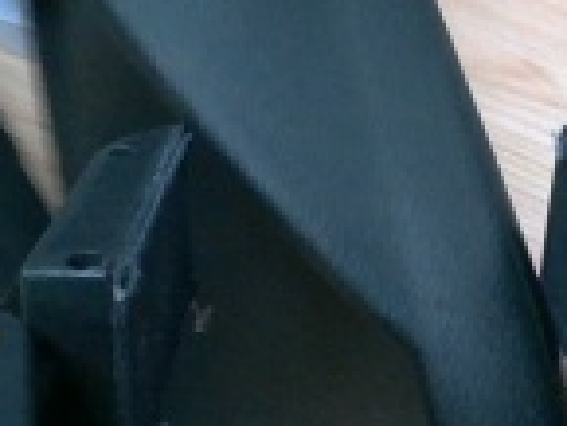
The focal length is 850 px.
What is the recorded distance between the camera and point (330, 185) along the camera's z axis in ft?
0.274

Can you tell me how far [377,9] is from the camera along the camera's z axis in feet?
0.306

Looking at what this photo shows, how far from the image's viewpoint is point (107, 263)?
0.065 m

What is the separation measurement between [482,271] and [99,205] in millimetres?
37

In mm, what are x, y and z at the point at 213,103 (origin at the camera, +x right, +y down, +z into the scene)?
(-7, -11, 86)

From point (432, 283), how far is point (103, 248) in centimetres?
3.2

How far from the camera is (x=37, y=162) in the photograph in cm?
21.7

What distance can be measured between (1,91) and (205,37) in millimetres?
159

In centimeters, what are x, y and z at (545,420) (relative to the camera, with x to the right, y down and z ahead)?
(2.5, 2.0, 8.2)

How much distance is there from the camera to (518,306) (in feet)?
0.276

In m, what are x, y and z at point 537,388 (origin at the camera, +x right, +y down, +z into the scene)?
(0.024, 0.017, 0.082)

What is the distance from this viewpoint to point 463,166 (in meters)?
0.088

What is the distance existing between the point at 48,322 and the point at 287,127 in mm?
32

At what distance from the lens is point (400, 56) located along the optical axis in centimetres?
9.1

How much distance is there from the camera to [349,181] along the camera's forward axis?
3.31 inches

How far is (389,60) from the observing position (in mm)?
91

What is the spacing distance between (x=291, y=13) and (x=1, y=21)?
0.169 meters
